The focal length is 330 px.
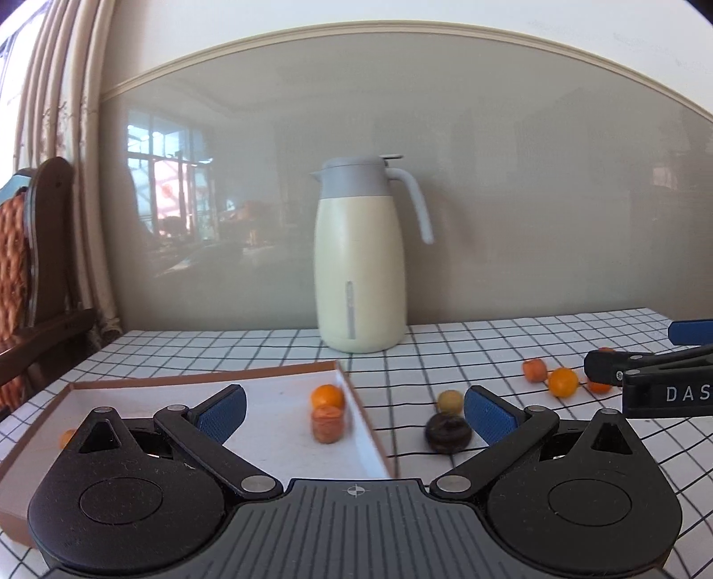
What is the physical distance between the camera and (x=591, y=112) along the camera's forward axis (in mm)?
478

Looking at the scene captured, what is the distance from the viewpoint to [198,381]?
1.058 feet

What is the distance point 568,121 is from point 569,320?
39.9cm

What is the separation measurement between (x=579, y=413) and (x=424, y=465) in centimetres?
18.4

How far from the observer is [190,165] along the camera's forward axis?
1.792 feet

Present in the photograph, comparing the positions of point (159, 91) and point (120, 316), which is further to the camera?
point (120, 316)

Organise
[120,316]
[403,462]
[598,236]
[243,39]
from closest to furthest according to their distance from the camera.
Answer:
[403,462]
[243,39]
[598,236]
[120,316]

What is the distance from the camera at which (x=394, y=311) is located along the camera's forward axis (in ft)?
1.561

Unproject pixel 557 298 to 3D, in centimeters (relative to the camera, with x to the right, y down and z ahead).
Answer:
(40.4, -1.8, 58.7)

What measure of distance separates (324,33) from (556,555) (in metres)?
0.707

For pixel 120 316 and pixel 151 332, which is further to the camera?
pixel 120 316

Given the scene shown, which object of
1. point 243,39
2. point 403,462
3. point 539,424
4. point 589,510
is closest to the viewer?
point 589,510

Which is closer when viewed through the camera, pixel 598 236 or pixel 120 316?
pixel 598 236

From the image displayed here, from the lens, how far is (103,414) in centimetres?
7.6

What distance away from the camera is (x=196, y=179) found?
555mm

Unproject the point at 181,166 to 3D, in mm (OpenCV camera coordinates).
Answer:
(-344, -275, 547)

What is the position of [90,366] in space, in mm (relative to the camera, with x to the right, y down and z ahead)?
(-456, 100, 430)

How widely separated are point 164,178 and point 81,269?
0.278 m

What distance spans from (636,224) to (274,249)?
0.781 m

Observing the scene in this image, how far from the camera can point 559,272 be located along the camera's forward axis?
0.574m

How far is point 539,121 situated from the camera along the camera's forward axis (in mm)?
497

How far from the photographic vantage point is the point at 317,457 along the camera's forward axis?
0.880ft

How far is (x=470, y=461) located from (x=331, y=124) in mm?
581
